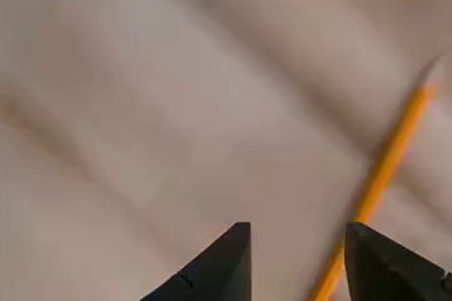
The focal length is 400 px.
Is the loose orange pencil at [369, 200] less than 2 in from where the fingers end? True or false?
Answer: False.
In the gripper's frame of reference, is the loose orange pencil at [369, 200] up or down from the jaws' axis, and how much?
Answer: Down 0.9 in.
